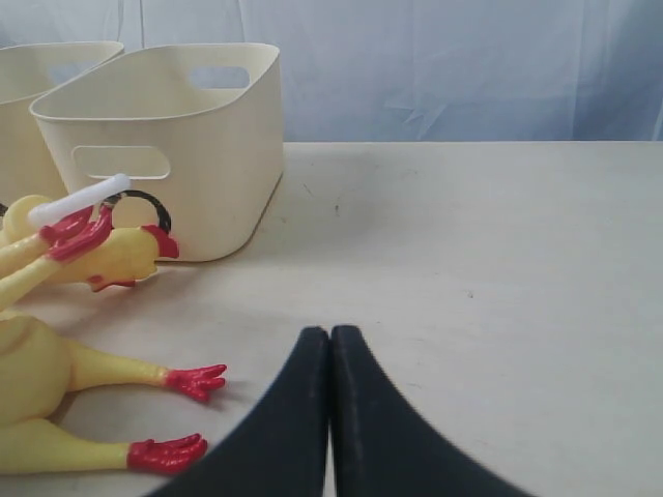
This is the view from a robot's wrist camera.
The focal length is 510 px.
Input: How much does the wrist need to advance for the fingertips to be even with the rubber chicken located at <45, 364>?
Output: 16.1 centimetres
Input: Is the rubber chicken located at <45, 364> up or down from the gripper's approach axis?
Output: down
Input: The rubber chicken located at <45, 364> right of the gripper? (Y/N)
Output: N
